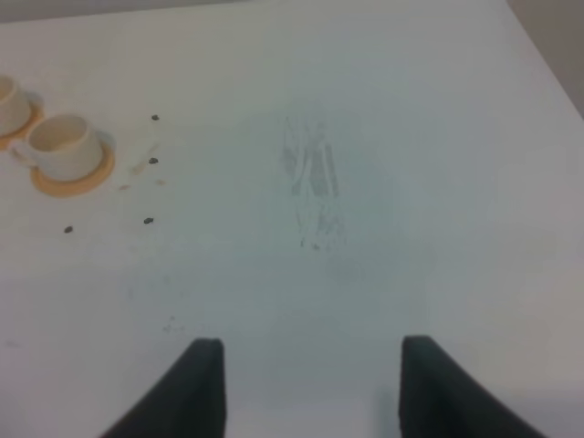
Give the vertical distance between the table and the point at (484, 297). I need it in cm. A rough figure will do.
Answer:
0 cm
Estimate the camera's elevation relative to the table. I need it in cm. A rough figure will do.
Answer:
36 cm
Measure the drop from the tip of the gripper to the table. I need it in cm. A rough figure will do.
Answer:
25 cm
